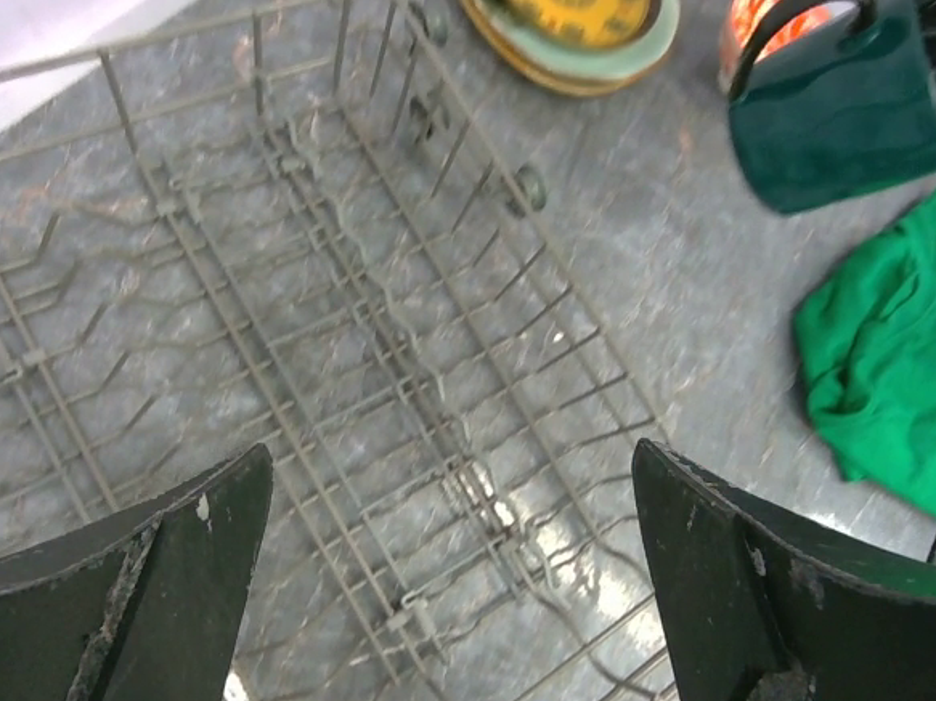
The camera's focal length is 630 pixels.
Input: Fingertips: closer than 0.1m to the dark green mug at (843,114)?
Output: no
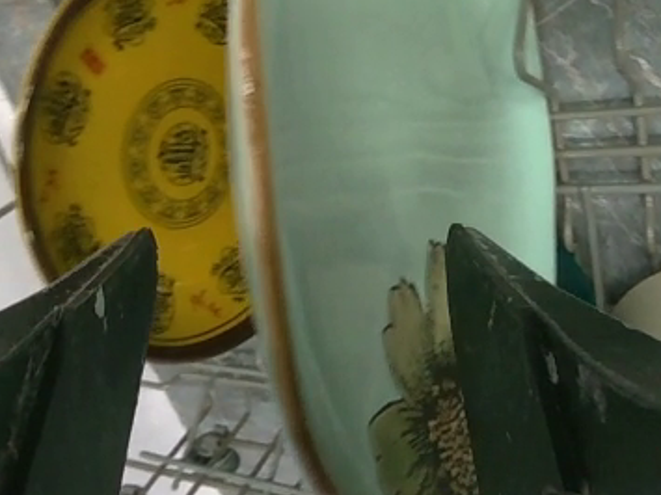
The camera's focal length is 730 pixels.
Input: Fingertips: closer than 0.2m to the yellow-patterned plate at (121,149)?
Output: yes
